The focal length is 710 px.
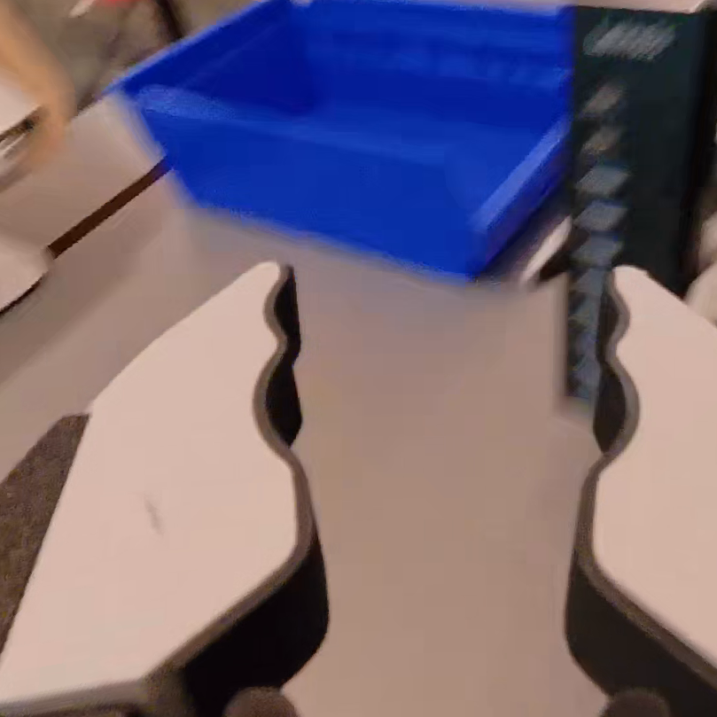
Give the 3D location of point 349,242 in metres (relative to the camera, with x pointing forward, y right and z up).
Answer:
(0.490, -0.002, 0.080)

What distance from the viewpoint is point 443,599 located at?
0.312 meters

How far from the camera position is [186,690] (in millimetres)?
67

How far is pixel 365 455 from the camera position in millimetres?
375

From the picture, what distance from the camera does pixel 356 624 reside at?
1.031 ft

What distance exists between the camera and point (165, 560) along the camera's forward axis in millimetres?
76

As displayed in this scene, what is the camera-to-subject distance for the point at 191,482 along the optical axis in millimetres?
84

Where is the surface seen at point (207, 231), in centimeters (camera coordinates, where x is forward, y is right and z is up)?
(55.4, -10.8, 9.6)

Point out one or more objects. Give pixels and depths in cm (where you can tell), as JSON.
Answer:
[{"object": "hub", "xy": [638, 124], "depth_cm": 21.4}, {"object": "grey table", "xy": [431, 493], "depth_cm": 35.1}, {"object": "blue bin", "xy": [357, 124]}]

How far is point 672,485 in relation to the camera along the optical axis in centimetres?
7.7

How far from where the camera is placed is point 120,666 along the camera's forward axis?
0.067 metres
